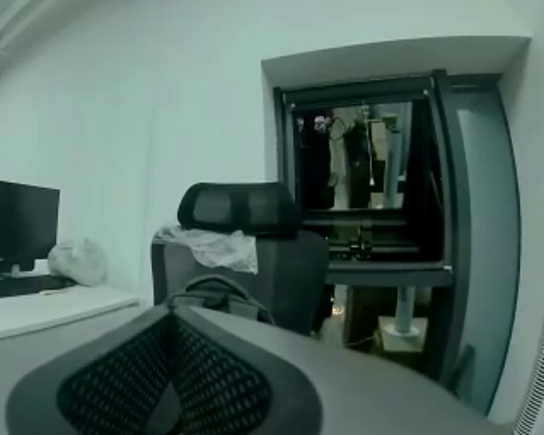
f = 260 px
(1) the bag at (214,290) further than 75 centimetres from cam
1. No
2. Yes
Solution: 1
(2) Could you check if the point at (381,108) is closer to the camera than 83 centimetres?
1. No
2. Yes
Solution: 1
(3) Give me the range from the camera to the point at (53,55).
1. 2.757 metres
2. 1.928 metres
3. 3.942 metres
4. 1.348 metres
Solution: 4
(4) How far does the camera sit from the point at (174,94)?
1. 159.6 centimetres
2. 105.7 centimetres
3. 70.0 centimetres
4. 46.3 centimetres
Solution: 2
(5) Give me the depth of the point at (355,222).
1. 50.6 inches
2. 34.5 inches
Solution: 1
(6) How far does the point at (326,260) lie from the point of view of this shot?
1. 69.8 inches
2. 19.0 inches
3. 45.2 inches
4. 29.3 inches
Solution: 4
